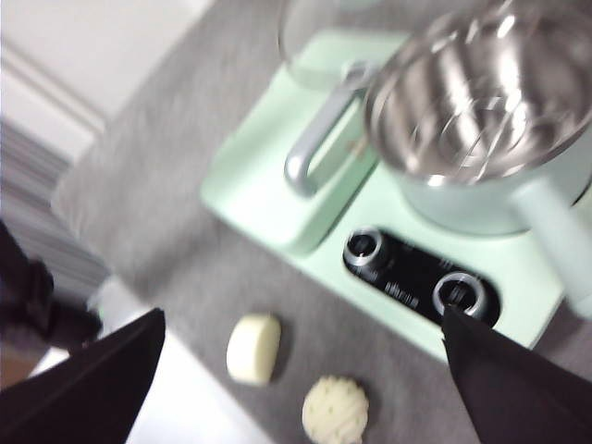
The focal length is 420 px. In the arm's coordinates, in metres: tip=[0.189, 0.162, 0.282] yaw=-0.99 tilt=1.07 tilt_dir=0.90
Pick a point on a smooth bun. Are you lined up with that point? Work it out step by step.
Smooth bun: at (254, 348)
Spot straight below the gripper: (476, 439)
Offset right in the image ≈ -0.171 m
Offset up in the image ≈ 0.080 m
Image right, in the arm's axes = (cos(yaw), sin(yaw)) = (cos(-0.99), sin(-0.99)) = (0.549, -0.836)
Image up, in the arm's axes = (-sin(yaw), cos(yaw)) = (0.836, 0.549)
Move = offset right × image right + offset up × image up = -0.171 × (0.549, -0.836) + 0.080 × (0.836, 0.549) = (-0.027, 0.187) m
Goal = tip + move = (0.189, 0.162) + (-0.027, 0.187) = (0.162, 0.349) m
Length of the move = √((-0.027)² + 0.187²) = 0.189 m
Lined up (within 0.02 m)? 0.189 ≥ 0.02, so no
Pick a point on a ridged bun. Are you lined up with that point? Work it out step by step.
Ridged bun: at (335, 409)
Spot straight below the gripper: (476, 439)
Offset right in the image ≈ -0.099 m
Offset up in the image ≈ 0.024 m
Image right, in the arm's axes = (cos(yaw), sin(yaw)) = (cos(-0.99), sin(-0.99)) = (0.549, -0.836)
Image up, in the arm's axes = (-sin(yaw), cos(yaw)) = (0.836, 0.549)
Move = offset right × image right + offset up × image up = -0.099 × (0.549, -0.836) + 0.024 × (0.836, 0.549) = (-0.034, 0.096) m
Goal = tip + move = (0.189, 0.162) + (-0.034, 0.096) = (0.155, 0.258) m
Length of the move = √((-0.034)² + 0.096²) = 0.102 m
Lined up (within 0.02 m)? 0.102 ≥ 0.02, so no
